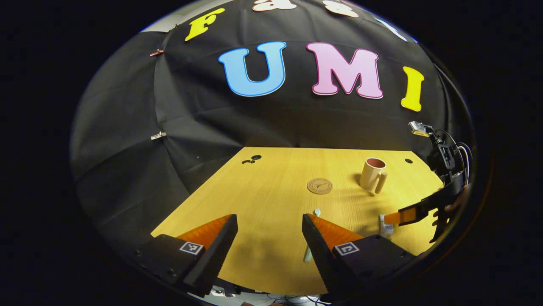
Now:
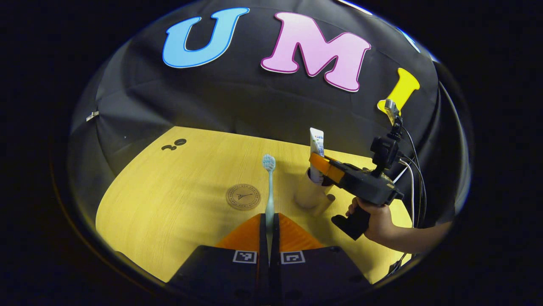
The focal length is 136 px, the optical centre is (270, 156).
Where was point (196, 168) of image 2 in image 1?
[278, 172]
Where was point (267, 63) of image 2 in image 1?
[317, 89]
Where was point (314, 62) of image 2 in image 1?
[347, 82]
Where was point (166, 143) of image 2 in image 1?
[245, 159]
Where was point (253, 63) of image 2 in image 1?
[306, 90]
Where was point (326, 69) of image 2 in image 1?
[356, 85]
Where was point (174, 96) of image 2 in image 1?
[245, 120]
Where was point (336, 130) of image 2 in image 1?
[376, 133]
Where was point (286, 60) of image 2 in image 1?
[328, 85]
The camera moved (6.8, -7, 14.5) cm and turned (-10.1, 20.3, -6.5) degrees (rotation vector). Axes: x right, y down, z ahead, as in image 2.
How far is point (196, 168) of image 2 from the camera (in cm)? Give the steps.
In image 1: (278, 172)
Lens distortion: too large to triangulate
Depth by eye ≈ 37.1 cm
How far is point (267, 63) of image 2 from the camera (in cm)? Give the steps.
In image 1: (317, 89)
Lens distortion: too large to triangulate
Depth by eye ≈ 33.9 cm
